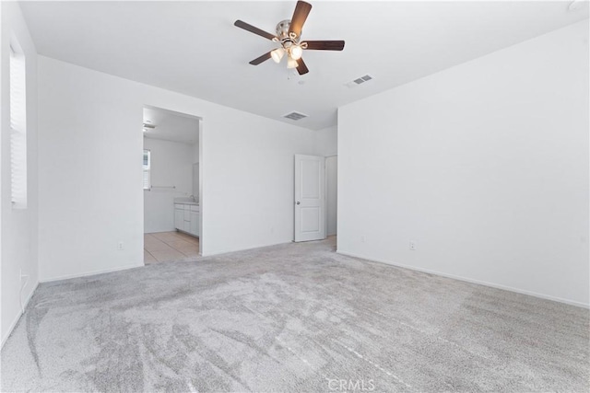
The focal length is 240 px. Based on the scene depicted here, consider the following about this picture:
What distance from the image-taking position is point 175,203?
24.0 ft

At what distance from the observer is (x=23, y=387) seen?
4.43 feet

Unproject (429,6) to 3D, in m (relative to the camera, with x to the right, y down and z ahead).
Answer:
(1.21, -1.72, 2.19)

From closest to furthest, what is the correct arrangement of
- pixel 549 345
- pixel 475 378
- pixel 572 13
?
pixel 475 378
pixel 549 345
pixel 572 13

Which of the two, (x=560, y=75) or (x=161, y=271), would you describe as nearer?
(x=560, y=75)

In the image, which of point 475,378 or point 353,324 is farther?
point 353,324

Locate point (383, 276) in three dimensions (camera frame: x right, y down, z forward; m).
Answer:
(1.21, 1.10, 3.33)

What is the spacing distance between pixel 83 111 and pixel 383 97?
4.41m

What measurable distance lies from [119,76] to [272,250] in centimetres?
376

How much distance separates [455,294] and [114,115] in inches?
198

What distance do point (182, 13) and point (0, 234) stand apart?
230 centimetres

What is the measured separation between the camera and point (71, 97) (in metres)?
3.19

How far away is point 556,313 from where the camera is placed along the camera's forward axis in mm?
2285

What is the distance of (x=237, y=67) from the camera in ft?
10.6

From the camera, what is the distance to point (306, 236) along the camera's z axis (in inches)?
234

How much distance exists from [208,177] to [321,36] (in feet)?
9.82

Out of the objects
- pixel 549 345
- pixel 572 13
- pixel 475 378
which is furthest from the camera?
pixel 572 13

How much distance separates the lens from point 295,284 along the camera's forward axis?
2.99m

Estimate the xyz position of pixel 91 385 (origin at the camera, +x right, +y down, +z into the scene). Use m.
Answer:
(-1.15, 1.07, 1.38)

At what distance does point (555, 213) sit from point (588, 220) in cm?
23

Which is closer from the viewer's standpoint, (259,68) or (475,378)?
(475,378)

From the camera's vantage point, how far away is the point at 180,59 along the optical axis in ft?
9.96

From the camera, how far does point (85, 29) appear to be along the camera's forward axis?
2.51m
